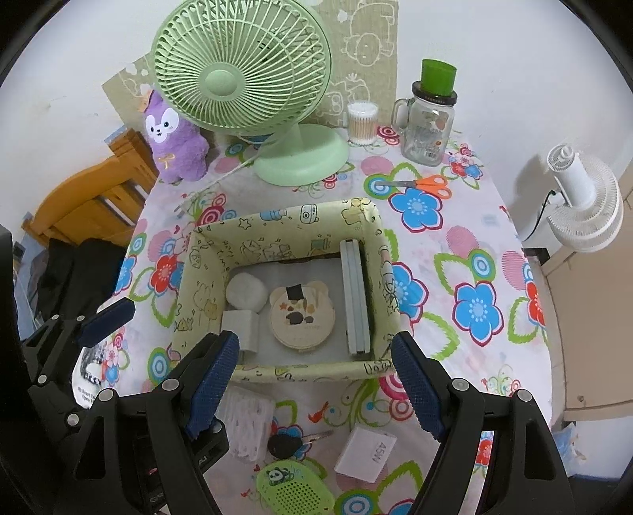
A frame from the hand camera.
Query: How far is pixel [157, 180] to pixel [307, 107] in centimetres? Roughly is fine. Don't use digits.
Result: forty-four centimetres
Query: depth of pixel [357, 457]
In centimetres, please. Roughly is fine. Don't use digits.
Result: nineteen centimetres
Query: Estimate the camera's range to pixel [373, 216]. In centimetres, please. Roughly is fine. Don't use digits.
Result: twenty-two centimetres
Query: If I'm looking through this camera, how far away is pixel [395, 329] in centimetres? Roughly is fine. Don't use digits.
Result: seventeen centimetres
Query: Looking at this photo, what's the depth of pixel [450, 220] in centimetres? Roughly is fine. Don't use digits.
Result: thirty-two centimetres
